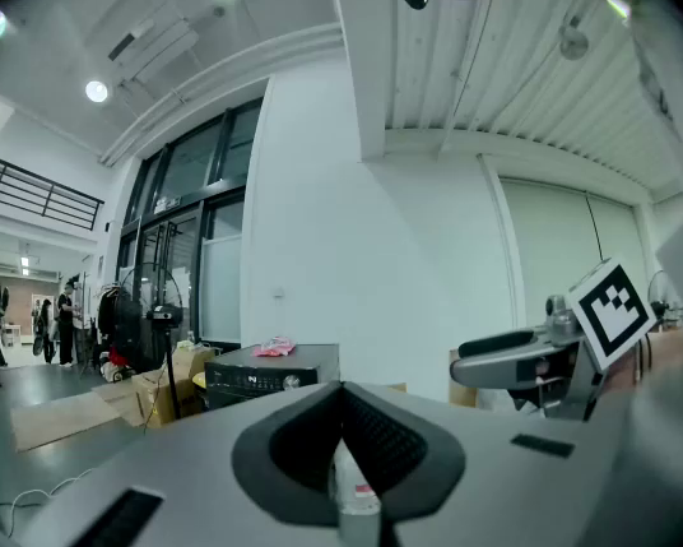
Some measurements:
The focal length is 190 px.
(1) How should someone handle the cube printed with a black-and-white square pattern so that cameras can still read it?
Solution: Keep its printed faces clean and uncovered.
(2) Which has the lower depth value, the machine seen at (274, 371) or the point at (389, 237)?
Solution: machine seen at (274, 371)
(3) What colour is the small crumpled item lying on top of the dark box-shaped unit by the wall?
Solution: Pink.
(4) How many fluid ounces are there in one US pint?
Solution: There are 16 US fluid ounces in one US pint.
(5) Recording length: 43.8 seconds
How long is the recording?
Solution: The recording is 43.8 seconds long.
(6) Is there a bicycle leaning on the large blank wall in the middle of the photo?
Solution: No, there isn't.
